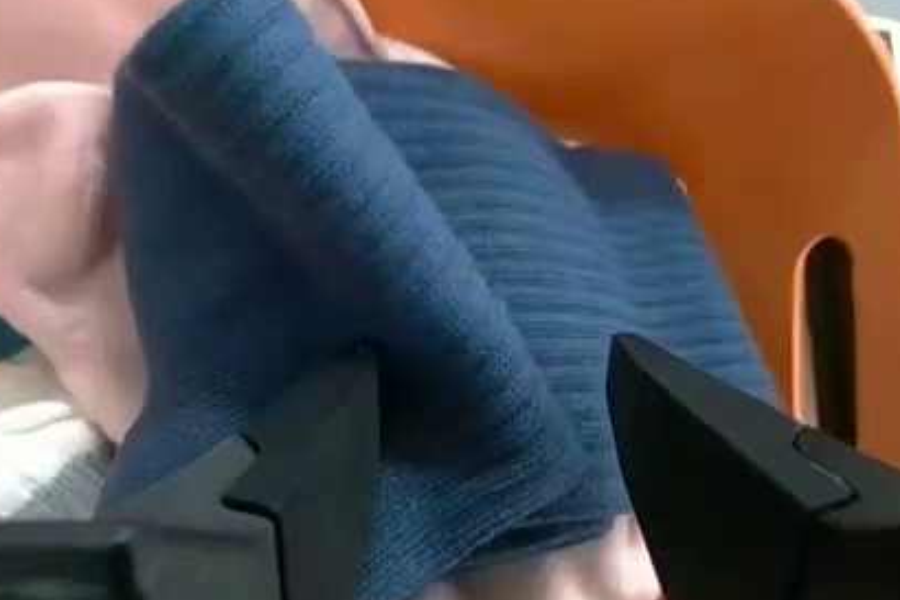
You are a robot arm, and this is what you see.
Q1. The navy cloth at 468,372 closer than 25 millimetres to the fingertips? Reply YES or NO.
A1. YES

